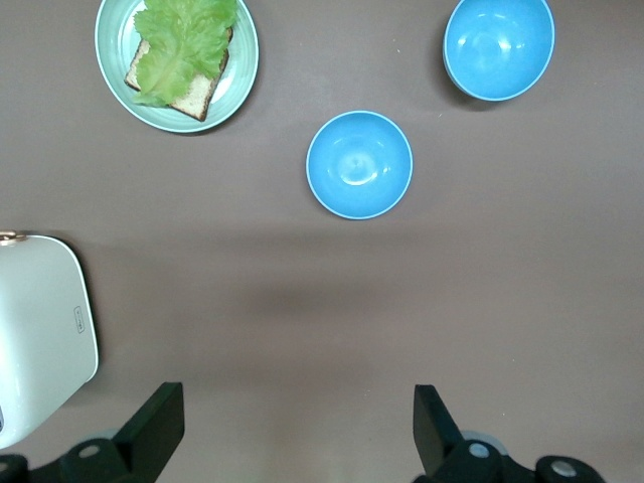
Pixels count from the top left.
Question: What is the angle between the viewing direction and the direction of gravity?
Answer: around 12°

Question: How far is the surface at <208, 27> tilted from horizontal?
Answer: around 10°

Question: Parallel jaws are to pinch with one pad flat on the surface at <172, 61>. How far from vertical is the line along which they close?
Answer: around 12°

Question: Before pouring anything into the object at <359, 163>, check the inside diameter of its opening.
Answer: around 4.7 inches

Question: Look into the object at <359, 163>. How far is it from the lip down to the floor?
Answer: around 1.5 inches

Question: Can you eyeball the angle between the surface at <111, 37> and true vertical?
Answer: around 60°

